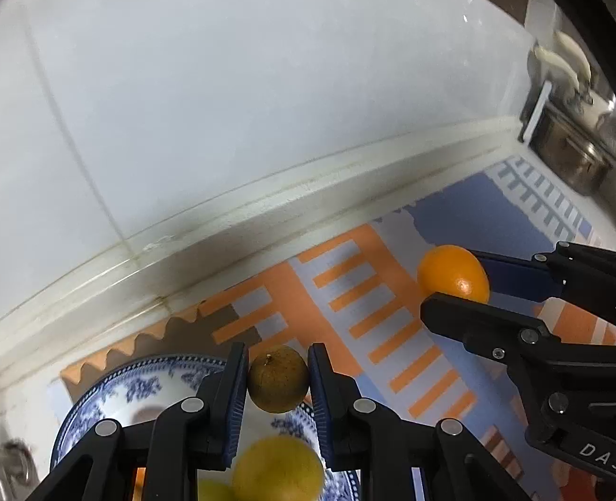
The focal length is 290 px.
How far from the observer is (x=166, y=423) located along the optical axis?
0.188ft

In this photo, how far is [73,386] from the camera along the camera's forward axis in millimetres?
147

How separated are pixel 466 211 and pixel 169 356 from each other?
32.7 centimetres

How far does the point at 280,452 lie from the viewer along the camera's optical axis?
0.373ft

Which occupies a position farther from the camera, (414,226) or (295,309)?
(414,226)

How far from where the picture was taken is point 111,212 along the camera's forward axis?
152mm

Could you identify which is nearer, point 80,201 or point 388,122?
point 80,201

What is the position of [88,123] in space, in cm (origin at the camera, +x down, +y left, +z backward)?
(-7.0, 11.1, -10.9)

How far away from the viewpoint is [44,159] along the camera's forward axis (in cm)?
10.1

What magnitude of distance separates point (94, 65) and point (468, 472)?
207 millimetres

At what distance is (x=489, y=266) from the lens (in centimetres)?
12.4

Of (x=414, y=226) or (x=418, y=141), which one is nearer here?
(x=414, y=226)

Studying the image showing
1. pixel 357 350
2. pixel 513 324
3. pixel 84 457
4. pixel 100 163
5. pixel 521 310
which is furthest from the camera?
pixel 521 310

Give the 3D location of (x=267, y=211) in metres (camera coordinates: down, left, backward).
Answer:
(-0.030, 0.031, -0.223)

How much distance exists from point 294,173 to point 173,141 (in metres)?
0.104

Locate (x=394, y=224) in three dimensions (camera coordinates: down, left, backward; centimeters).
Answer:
(-2.5, -8.3, -27.1)

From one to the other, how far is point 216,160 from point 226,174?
1.5cm

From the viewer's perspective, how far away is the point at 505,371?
184 millimetres

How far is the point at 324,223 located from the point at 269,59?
0.152 meters

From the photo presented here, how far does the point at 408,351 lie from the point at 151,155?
21.6cm

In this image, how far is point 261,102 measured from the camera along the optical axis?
170mm

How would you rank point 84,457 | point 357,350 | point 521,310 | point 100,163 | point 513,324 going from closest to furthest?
point 84,457, point 513,324, point 100,163, point 357,350, point 521,310

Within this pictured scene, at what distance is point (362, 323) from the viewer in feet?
0.685
